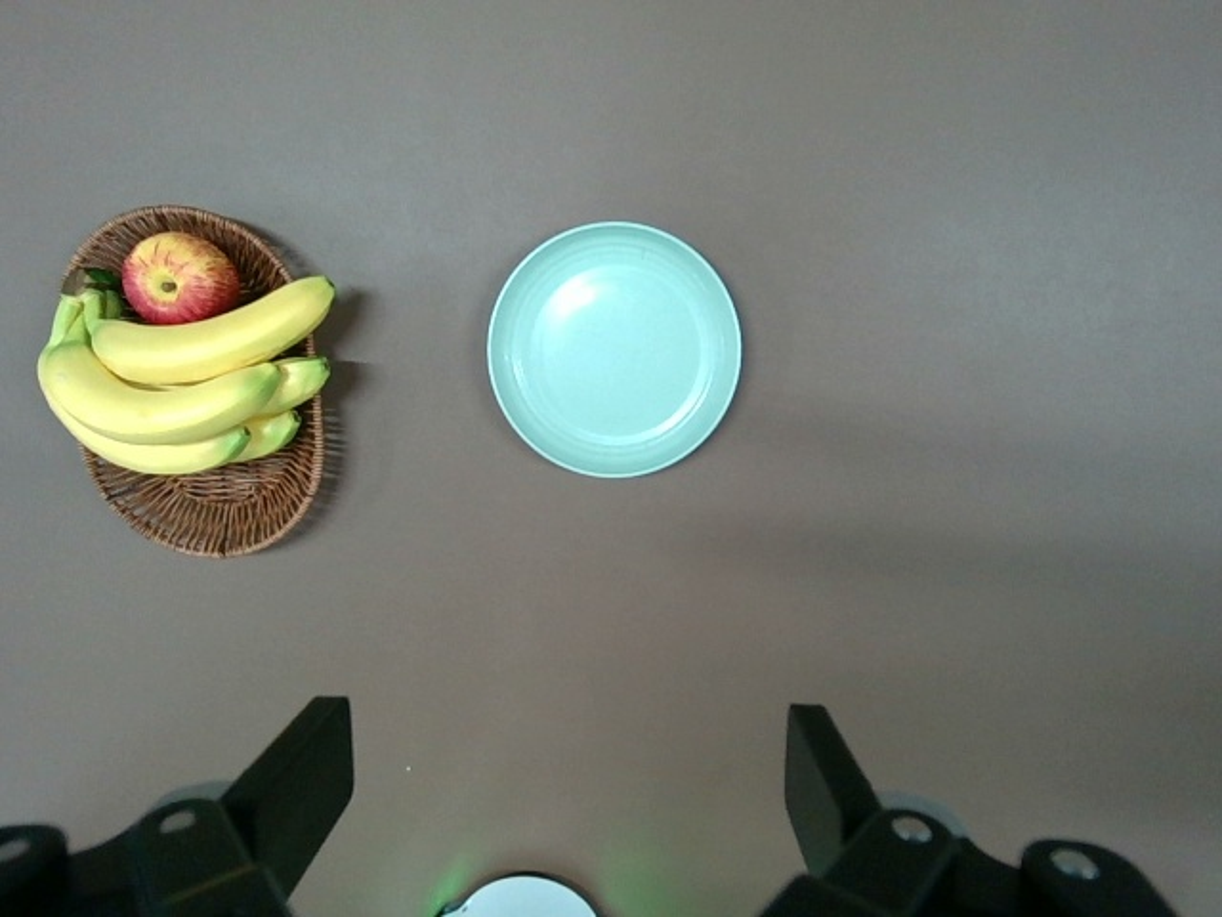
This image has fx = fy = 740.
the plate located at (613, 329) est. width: 19.8 cm
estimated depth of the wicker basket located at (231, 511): 62.7 cm
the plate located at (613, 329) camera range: 59.2 cm
